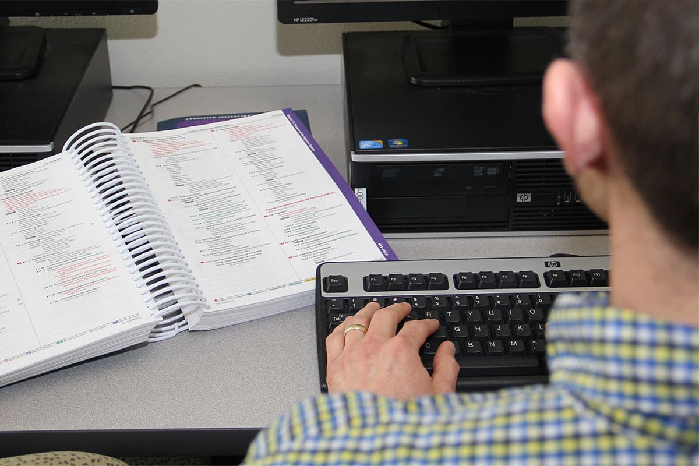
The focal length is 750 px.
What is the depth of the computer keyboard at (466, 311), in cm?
74.2
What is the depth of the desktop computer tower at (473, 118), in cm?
88.8
